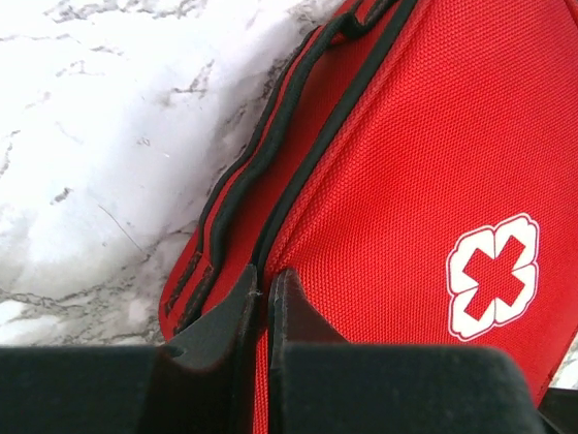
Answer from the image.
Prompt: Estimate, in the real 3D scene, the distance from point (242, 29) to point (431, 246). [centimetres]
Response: 14.6 centimeters.

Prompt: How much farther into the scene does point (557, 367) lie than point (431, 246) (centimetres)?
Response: 7.9 centimeters.

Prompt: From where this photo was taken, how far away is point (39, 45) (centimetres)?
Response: 17.7 centimeters.

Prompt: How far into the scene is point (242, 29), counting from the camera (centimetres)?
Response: 21.2 centimeters.

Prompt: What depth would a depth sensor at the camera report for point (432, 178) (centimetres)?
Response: 15.6 centimeters.

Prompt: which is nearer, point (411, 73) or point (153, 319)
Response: Point (411, 73).

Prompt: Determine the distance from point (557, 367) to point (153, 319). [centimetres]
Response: 24.3 centimeters.

